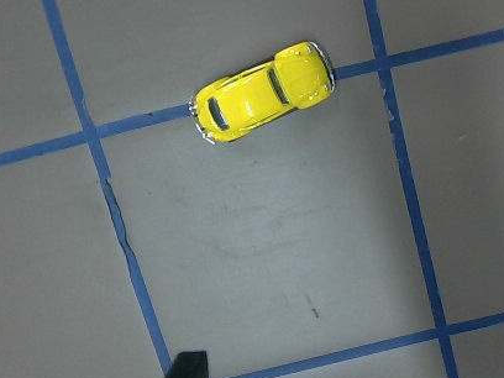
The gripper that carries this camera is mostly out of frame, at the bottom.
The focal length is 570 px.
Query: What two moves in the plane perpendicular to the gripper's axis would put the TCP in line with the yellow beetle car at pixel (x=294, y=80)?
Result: 4.1 cm to the left; 8.7 cm up
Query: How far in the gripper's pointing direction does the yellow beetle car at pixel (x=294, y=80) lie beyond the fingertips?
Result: 25.7 cm
